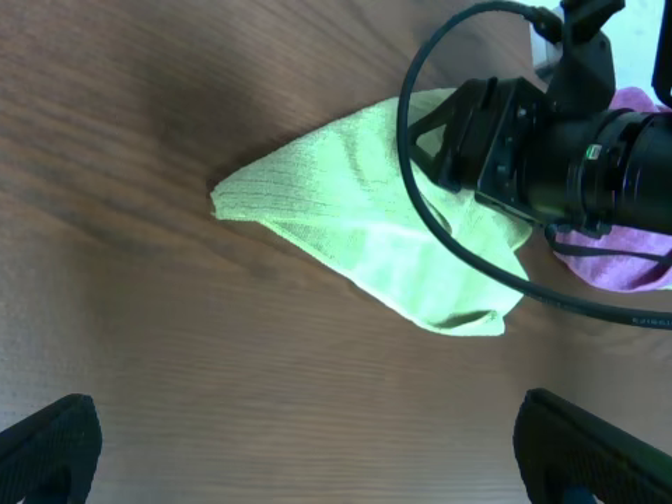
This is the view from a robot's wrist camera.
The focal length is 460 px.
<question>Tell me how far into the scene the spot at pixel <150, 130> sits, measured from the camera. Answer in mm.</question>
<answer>Approximately 261 millimeters.</answer>
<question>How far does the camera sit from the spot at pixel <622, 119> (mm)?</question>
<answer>Somewhere near 230 millimeters.</answer>
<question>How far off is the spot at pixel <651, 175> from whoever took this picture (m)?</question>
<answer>About 0.210 meters.</answer>
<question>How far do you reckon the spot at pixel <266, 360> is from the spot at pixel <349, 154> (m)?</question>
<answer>Looks like 0.150 meters.</answer>
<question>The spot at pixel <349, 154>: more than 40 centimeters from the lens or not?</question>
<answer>No.</answer>
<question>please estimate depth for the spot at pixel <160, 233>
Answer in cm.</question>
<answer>Roughly 25.6 centimeters.</answer>
